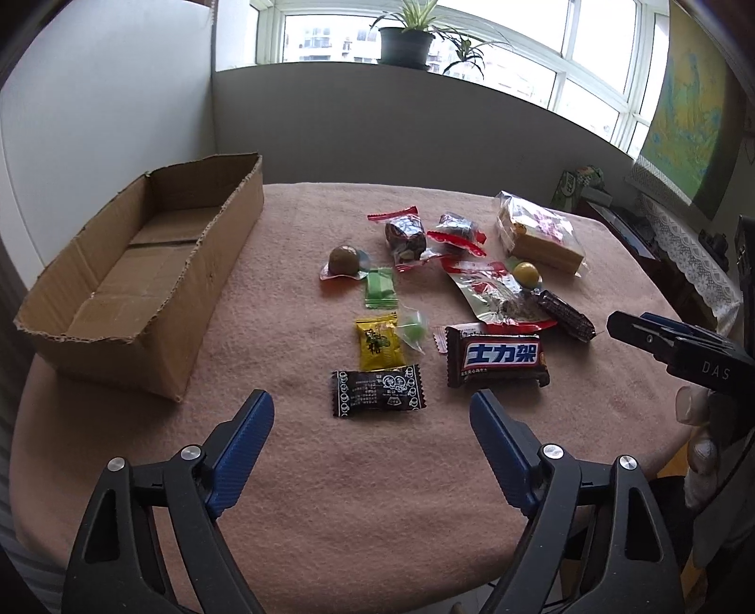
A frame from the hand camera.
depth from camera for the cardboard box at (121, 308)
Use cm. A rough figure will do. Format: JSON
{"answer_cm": 17}

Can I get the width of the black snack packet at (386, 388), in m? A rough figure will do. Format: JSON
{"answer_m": 0.02}

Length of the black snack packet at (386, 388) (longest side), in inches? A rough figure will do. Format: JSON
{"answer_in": 2}

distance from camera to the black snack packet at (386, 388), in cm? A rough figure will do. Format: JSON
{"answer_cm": 15}

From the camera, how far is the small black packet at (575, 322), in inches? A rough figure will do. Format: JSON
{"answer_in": 8}

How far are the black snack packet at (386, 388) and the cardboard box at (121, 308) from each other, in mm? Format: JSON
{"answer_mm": 218}

